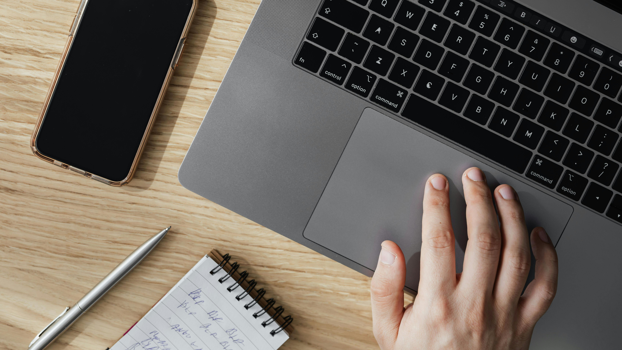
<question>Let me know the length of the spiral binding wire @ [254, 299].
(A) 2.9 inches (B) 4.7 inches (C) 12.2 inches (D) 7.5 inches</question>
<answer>A</answer>
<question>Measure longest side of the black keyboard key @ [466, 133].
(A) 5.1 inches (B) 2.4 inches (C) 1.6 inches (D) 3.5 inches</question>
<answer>D</answer>
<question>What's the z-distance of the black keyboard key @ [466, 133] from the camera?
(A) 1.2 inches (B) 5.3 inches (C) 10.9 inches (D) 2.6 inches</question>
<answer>C</answer>
